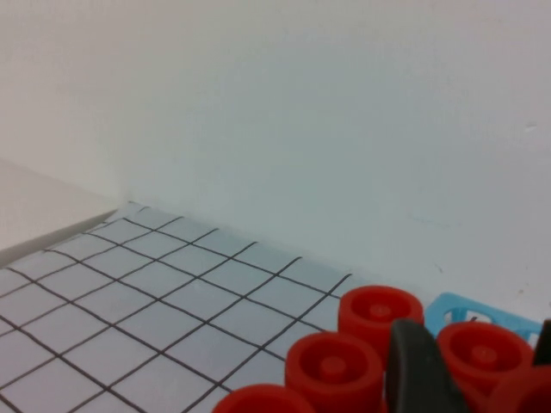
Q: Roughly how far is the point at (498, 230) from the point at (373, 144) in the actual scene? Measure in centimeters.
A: 10 cm
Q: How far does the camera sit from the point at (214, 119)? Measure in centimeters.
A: 43 cm
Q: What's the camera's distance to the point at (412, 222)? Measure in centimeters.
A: 36 cm
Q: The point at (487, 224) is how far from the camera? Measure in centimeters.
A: 33 cm
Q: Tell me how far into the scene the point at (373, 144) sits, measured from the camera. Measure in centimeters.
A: 36 cm
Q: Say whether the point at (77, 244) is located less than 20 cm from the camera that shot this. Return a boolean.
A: False
